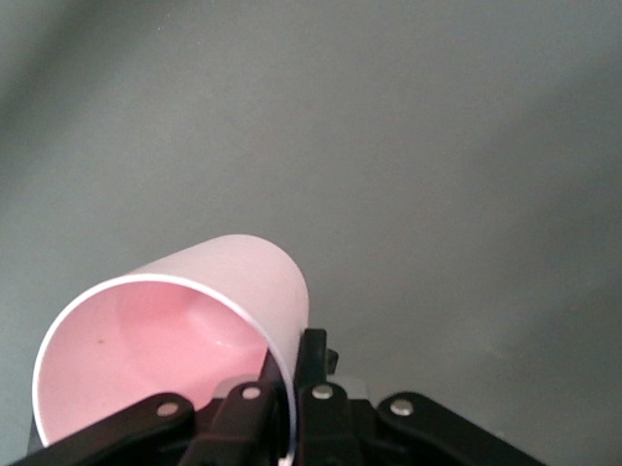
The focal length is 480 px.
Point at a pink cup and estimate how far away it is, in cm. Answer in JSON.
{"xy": [191, 322], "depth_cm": 21.7}
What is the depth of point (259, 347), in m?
0.208
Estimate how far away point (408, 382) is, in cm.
72.6
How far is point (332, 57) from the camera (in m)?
0.599
